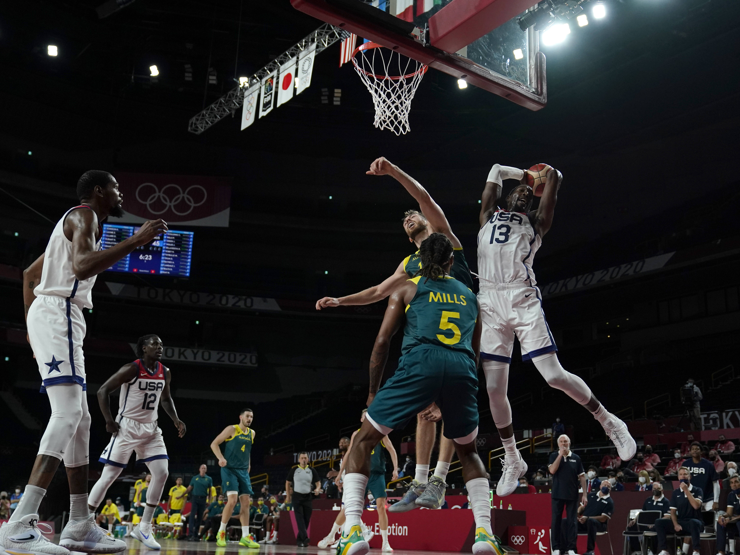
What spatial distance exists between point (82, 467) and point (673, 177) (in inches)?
1057

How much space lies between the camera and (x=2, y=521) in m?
16.6

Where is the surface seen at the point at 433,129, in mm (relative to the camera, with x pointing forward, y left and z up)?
(31170, -2876, 6658)

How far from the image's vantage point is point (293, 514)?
48.0 ft

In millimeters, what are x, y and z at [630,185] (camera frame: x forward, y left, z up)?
(28258, -10650, 3784)

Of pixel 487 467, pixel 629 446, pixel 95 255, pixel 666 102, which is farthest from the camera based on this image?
pixel 666 102

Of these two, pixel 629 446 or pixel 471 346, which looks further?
pixel 629 446

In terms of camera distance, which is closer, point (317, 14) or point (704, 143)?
point (317, 14)

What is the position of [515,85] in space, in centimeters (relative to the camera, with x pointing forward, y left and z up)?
(768, -161, 213)

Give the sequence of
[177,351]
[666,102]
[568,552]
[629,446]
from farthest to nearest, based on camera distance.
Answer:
[177,351] → [666,102] → [568,552] → [629,446]

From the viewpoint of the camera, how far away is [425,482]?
5961 millimetres

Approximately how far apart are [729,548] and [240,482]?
788cm

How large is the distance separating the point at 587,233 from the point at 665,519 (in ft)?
66.8

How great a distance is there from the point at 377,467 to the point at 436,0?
6.54m

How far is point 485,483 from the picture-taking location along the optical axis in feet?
15.6

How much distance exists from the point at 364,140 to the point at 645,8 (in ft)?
45.7

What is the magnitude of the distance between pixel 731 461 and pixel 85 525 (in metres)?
11.9

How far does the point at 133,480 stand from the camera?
1136 inches

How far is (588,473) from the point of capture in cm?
1228

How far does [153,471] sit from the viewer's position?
8.10 metres

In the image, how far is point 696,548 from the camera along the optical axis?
10.2 metres

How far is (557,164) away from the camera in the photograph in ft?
97.2

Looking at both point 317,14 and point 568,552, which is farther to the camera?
point 568,552
